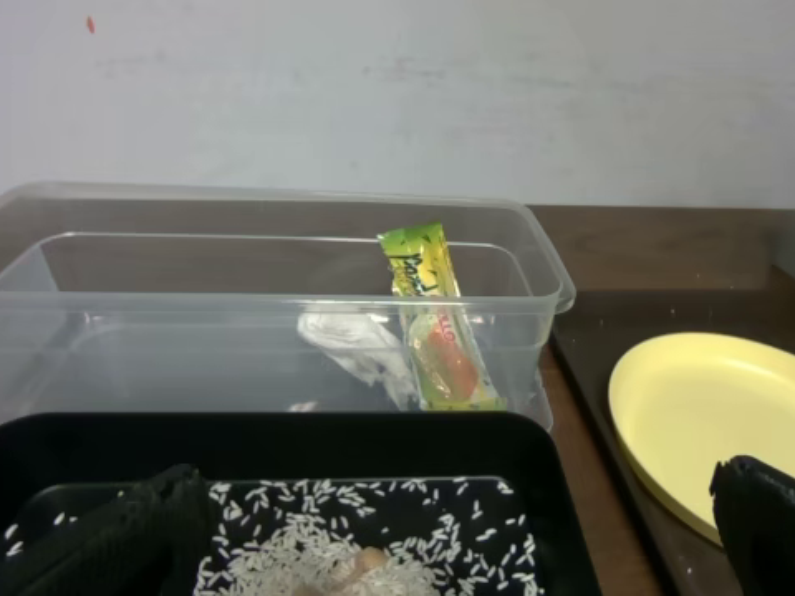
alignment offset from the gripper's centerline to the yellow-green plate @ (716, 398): 176 millimeters right, then 149 millimeters down
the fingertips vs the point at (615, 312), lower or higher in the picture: lower
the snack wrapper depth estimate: 291 millimeters
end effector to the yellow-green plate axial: 228 millimeters
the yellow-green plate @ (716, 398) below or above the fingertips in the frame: above
